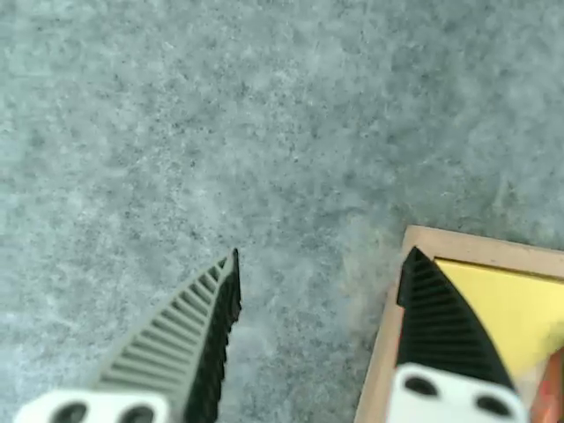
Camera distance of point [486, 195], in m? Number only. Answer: 0.163
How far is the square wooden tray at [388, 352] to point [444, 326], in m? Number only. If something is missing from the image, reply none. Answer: 0.086
